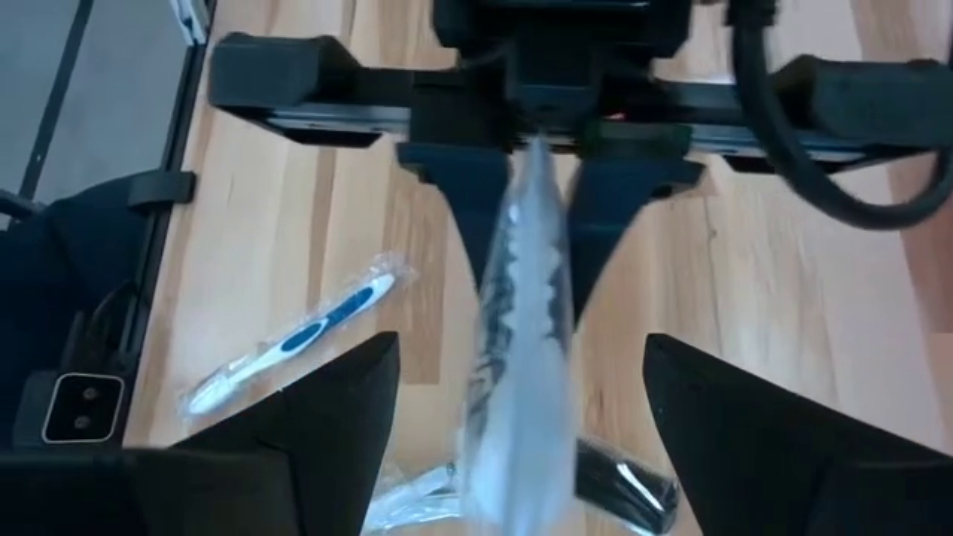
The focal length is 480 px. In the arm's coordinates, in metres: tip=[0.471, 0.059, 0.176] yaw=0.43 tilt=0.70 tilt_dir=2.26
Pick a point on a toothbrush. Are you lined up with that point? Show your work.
Toothbrush: pixel (219, 386)
Spot straight below the gripper: (525, 354)
Gap right in the picture ≈ -0.223 m
Gap up in the picture ≈ 0.009 m, ignoring height (the point only appears below the landing spot because of the viewpoint)
Picture right, in the arm's axes = (cos(yaw), sin(yaw)) = (cos(0.43), sin(0.43)) = (0.909, 0.417)
Picture up, in the arm's axes = (-sin(yaw), cos(yaw)) = (-0.417, 0.909)
Move = gap right × picture right + gap up × picture up = -0.223 × (0.909, 0.417) + 0.009 × (-0.417, 0.909) = (-0.206, -0.085) m
Target = tip + move = (0.471, 0.059) + (-0.206, -0.085) = (0.265, -0.026) m
Distance to move = √((-0.206)² + (-0.085)²) = 0.223 m
Lined up (within 0.02 m)? 0.223 ≥ 0.02, so no
